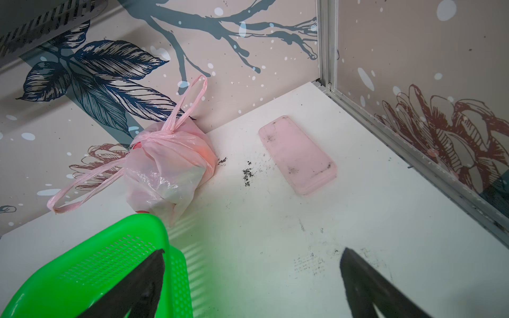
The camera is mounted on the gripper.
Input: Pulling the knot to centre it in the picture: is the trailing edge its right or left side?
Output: left
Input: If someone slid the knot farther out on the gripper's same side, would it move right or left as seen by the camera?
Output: left
